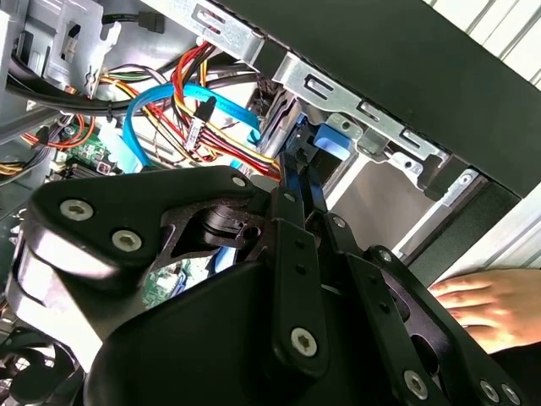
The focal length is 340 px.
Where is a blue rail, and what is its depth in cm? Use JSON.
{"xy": [325, 144], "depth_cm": 14.7}
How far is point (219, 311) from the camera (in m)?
0.072
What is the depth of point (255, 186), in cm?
12.4
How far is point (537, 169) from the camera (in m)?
0.140
